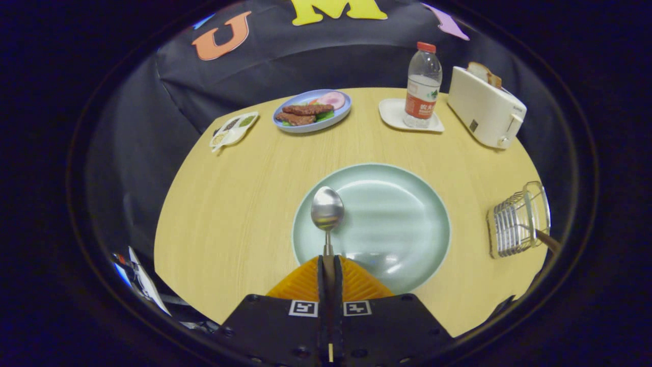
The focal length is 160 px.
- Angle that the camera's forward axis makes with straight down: 33°
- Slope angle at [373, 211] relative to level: 2°
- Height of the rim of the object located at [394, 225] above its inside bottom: 0.8 inches
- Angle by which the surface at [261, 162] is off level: 0°
